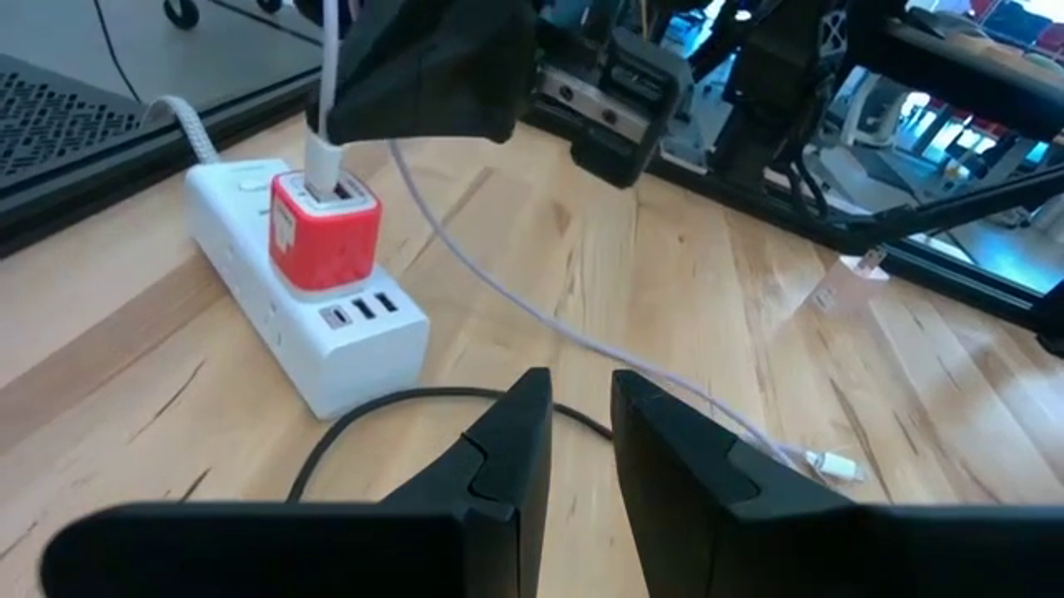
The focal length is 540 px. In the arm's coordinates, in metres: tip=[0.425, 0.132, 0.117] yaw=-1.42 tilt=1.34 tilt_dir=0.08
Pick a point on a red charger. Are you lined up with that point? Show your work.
Red charger: at (325, 236)
Going straight down, the gripper lands: below the image
Error right in the image ≈ -0.078 m
Error up in the image ≈ 0.091 m
Image right, in the arm's axes = (cos(yaw), sin(yaw)) = (cos(-1.42), sin(-1.42)) = (0.150, -0.989)
Image up, in the arm's axes = (-sin(yaw), cos(yaw)) = (0.989, 0.150)
Move = error right × image right + error up × image up = -0.078 × (0.150, -0.989) + 0.091 × (0.989, 0.150) = (0.078, 0.091) m
Goal = tip + move = (0.425, 0.132) + (0.078, 0.091) = (0.503, 0.223) m
Distance to move = √(0.078² + 0.091²) = 0.120 m
Lined up (within 0.02 m)? 0.120 ≥ 0.02, so no
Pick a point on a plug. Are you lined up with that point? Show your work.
Plug: at (326, 163)
Going straight down, the gripper lands: below the image
Error right in the image ≈ -0.084 m
Error up in the image ≈ 0.101 m
Image right, in the arm's axes = (cos(yaw), sin(yaw)) = (cos(-1.42), sin(-1.42)) = (0.150, -0.989)
Image up, in the arm's axes = (-sin(yaw), cos(yaw)) = (0.989, 0.150)
Move = error right × image right + error up × image up = -0.084 × (0.150, -0.989) + 0.101 × (0.989, 0.150) = (0.087, 0.098) m
Goal = tip + move = (0.425, 0.132) + (0.087, 0.098) = (0.512, 0.230) m
Distance to move = √(0.087² + 0.098²) = 0.131 m
Lined up (within 0.02 m)? 0.131 ≥ 0.02, so no
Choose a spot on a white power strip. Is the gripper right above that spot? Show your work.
White power strip: at (333, 339)
Going straight down, the gripper lands: below the image
Error right in the image ≈ -0.067 m
Error up in the image ≈ 0.073 m
Image right, in the arm's axes = (cos(yaw), sin(yaw)) = (cos(-1.42), sin(-1.42)) = (0.150, -0.989)
Image up, in the arm's axes = (-sin(yaw), cos(yaw)) = (0.989, 0.150)
Move = error right × image right + error up × image up = -0.067 × (0.150, -0.989) + 0.073 × (0.989, 0.150) = (0.062, 0.077) m
Goal = tip + move = (0.425, 0.132) + (0.062, 0.077) = (0.487, 0.209) m
Distance to move = √(0.062² + 0.077²) = 0.099 m
Lined up (within 0.02 m)? 0.099 ≥ 0.02, so no
